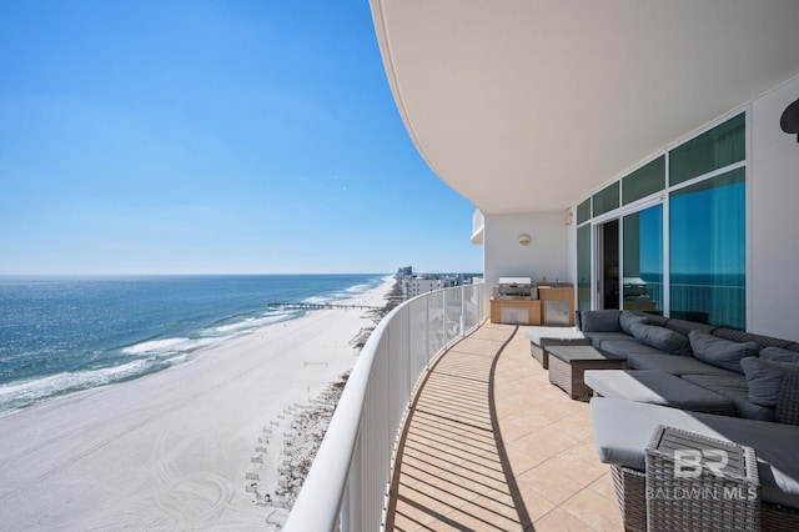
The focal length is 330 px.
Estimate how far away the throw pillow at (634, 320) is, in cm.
393.4
